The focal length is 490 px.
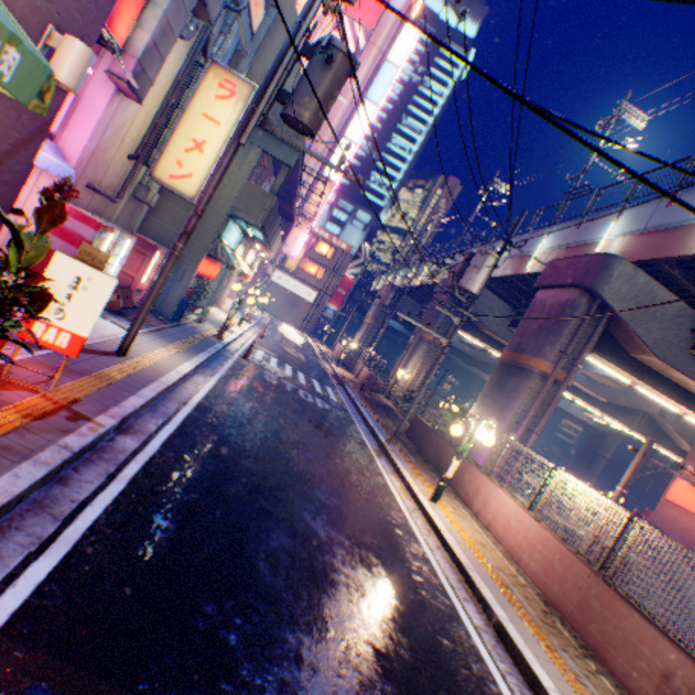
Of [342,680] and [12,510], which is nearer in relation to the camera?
[12,510]

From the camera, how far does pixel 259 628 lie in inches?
177

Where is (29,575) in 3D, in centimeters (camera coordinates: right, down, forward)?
(-242, 173, 360)

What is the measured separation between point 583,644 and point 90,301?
30.4 feet

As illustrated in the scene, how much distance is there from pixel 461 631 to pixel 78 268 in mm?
7024

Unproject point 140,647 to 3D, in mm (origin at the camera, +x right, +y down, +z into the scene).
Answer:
(-1548, 2224, 3563)

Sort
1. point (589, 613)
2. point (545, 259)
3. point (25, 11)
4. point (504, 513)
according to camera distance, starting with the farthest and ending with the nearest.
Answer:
point (545, 259), point (504, 513), point (589, 613), point (25, 11)

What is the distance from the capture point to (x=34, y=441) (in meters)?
4.91

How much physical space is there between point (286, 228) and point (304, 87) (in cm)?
2514

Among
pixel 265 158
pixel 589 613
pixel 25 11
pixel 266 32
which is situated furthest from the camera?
pixel 265 158

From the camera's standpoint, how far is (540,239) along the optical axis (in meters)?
24.2

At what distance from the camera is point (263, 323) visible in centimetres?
4145

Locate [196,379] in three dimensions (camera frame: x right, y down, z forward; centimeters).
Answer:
(-369, 77, 1165)

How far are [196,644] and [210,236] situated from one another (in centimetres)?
1423

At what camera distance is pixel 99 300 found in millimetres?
6298

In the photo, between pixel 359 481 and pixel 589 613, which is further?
pixel 359 481

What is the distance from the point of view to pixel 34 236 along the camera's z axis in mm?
5269

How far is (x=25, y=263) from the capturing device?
16.7ft

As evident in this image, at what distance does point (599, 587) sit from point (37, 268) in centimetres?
1202

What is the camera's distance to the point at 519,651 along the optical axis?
6.71 meters

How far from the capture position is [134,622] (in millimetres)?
3740

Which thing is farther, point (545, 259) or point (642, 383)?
point (545, 259)

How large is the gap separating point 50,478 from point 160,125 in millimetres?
9689
